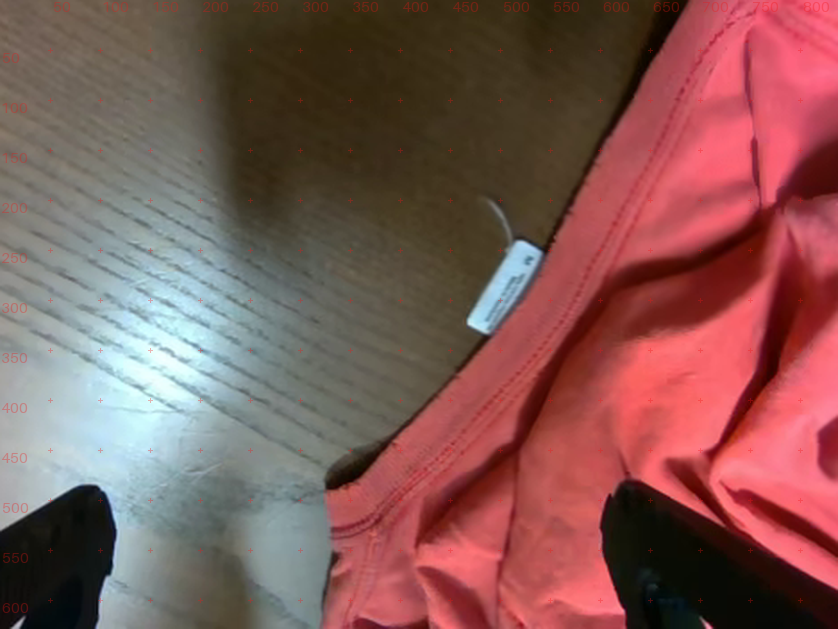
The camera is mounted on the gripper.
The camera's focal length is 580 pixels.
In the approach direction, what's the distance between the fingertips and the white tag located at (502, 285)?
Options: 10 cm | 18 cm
10 cm
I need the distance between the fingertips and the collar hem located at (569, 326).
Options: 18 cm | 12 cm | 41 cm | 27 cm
12 cm
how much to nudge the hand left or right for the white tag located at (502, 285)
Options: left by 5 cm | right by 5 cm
right by 5 cm
